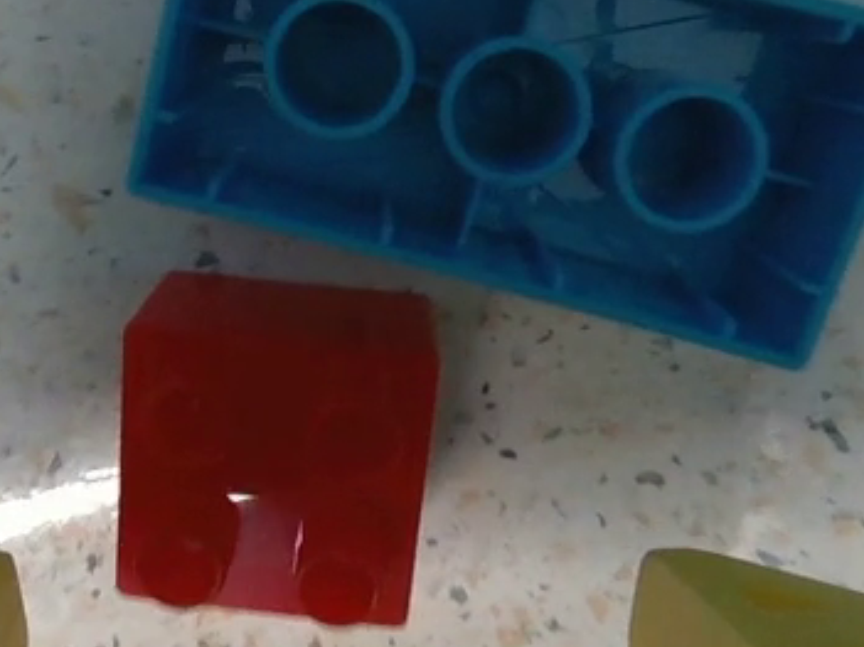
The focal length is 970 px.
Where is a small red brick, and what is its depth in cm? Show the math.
Location: (276, 444)
Endpoints: (256, 610), (289, 284)
Apparent span = sqrt((289 - 256)^2 + (610 - 284)^2) = 328 px
Physical span: about 3.5 cm
Depth = focal length * physical span / apparent span = 970 * 3.5 / 328 = 10.4 cm
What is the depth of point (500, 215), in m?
0.10
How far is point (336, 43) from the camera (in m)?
0.10
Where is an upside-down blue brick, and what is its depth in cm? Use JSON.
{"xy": [530, 94], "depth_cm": 9.6}
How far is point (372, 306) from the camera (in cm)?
10.8
